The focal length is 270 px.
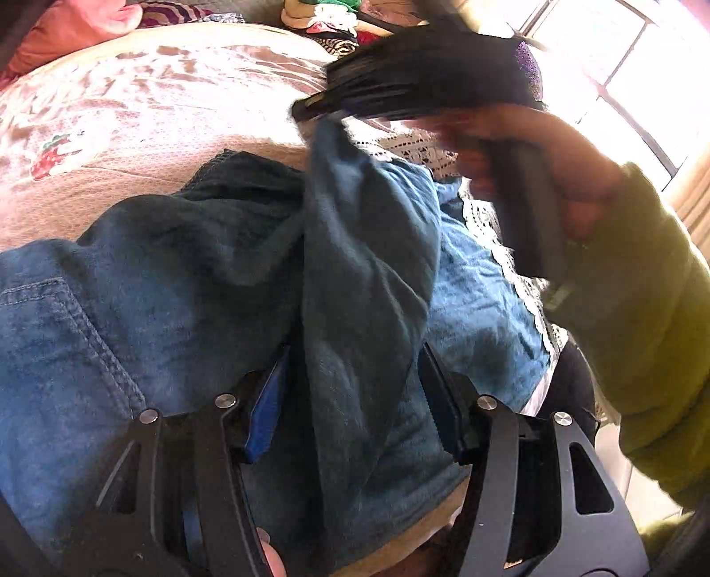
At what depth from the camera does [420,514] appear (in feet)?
0.332

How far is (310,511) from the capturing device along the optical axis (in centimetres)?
7.8

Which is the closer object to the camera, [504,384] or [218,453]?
[218,453]

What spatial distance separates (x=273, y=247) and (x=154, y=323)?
0.064m

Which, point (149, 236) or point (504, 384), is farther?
point (504, 384)

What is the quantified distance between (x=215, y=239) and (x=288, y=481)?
104 mm

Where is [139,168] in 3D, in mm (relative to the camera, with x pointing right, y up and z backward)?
(-146, 78, -131)

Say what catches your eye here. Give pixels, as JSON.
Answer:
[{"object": "white lace hem", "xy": [425, 150]}, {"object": "window", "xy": [621, 66]}]

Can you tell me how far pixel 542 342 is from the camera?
212 mm

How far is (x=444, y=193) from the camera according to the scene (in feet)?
0.769

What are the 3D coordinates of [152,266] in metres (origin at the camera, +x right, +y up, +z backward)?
(-0.081, 0.007, -0.088)

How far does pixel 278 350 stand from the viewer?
10.6 cm

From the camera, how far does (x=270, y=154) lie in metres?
0.195

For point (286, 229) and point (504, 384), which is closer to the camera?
point (286, 229)

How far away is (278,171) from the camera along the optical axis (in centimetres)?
14.0

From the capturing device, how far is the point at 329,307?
0.114 metres

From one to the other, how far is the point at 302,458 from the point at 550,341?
10.30 inches

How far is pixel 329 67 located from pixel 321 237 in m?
0.104
